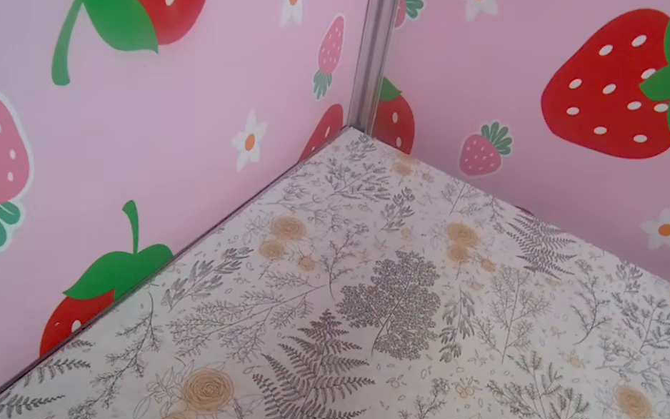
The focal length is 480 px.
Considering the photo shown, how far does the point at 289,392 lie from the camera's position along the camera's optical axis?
1.255 ft

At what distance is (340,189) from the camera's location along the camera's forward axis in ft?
2.026

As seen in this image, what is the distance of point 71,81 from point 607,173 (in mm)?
625

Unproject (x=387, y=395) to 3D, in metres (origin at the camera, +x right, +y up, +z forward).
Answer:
(0.045, -0.151, 0.390)

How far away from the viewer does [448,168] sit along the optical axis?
76.3 centimetres

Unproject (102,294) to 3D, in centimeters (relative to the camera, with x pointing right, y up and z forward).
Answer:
(-19.6, -7.2, 42.6)

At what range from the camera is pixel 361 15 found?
0.691m

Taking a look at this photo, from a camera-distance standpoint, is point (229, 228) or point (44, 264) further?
point (229, 228)

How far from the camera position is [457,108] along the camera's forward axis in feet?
2.396

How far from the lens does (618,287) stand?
545mm

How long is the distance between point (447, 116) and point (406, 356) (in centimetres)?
42.0

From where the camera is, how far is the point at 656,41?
1.866 feet

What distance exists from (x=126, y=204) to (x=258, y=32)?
201mm

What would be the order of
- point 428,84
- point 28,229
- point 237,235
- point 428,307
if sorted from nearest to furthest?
point 28,229
point 428,307
point 237,235
point 428,84

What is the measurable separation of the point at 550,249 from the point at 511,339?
0.170 metres

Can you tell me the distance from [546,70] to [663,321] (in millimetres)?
333

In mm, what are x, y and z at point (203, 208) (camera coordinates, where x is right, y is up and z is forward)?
(-131, -4, 514)

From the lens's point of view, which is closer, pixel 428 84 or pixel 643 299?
pixel 643 299

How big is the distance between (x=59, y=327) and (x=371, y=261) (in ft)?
0.950

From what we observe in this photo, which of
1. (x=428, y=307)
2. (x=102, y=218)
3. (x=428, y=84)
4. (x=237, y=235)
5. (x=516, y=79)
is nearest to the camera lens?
(x=102, y=218)

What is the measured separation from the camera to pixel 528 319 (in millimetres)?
484

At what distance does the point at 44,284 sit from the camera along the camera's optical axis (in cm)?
37.2

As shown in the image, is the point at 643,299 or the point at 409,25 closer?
the point at 643,299
